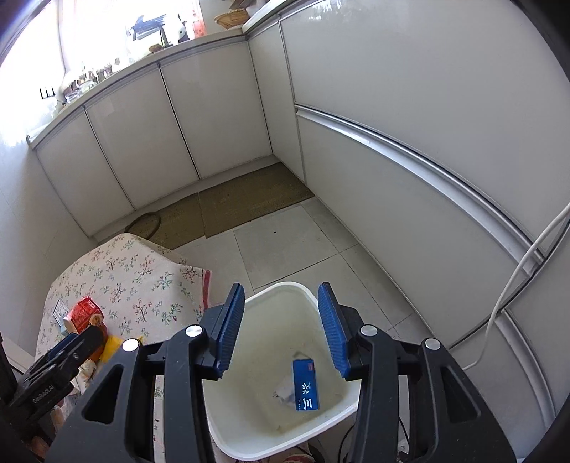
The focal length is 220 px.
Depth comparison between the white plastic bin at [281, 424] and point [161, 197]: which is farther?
point [161, 197]
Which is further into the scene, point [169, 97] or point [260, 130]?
point [260, 130]
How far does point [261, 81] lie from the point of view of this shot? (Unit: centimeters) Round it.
~78cm
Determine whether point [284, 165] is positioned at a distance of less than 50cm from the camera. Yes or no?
no
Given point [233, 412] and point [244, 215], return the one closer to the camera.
point [233, 412]
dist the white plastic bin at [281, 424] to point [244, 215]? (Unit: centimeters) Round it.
~76cm
